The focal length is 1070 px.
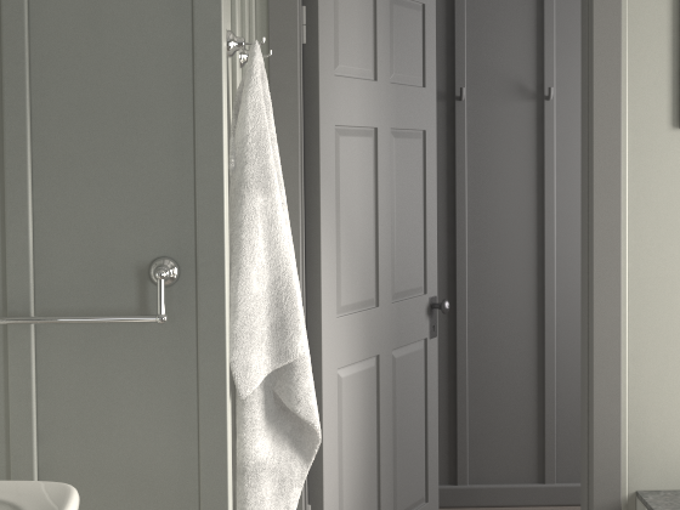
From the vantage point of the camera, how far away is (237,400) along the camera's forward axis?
2.22 meters

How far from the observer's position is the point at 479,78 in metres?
4.34

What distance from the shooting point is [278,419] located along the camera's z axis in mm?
2286

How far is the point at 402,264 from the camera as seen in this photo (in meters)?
3.59

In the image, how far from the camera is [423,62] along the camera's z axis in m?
3.69

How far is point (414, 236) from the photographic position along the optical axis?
3665 millimetres

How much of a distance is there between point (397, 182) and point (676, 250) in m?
0.93

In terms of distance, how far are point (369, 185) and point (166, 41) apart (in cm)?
143

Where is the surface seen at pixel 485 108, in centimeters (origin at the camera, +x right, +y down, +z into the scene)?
(59, -60, 435)

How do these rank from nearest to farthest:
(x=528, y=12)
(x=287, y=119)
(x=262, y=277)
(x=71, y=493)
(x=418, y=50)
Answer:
(x=71, y=493)
(x=262, y=277)
(x=287, y=119)
(x=418, y=50)
(x=528, y=12)

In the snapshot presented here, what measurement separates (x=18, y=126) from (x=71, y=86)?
0.12 metres

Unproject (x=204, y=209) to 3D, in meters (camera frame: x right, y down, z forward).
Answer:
(-0.26, -0.09, 2.04)

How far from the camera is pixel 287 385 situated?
2.24 meters

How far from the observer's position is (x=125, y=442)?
2.08 m

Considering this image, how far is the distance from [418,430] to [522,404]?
0.86 metres

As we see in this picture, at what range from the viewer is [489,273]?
4.41 metres

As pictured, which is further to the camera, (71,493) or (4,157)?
(4,157)

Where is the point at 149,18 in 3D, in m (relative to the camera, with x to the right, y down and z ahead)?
(-0.36, -0.45, 2.01)

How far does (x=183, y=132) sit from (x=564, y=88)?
2650 mm

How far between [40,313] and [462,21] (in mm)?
2695

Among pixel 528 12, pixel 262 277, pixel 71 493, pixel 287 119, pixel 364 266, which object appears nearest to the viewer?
pixel 71 493

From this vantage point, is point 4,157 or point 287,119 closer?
point 4,157

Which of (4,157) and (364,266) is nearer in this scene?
(4,157)
